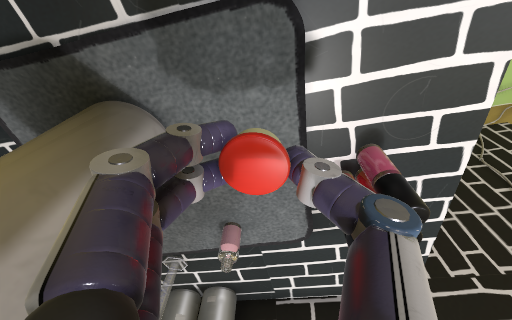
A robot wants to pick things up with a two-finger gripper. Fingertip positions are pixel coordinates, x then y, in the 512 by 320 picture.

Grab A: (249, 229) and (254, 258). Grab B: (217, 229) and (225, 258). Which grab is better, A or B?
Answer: B

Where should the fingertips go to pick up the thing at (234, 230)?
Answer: [[213, 242], [246, 246]]

